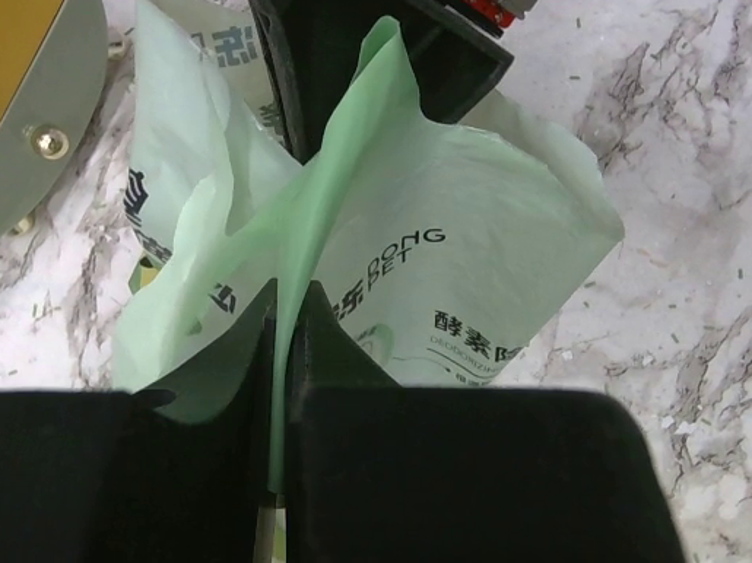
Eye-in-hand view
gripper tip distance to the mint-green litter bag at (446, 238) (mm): 62
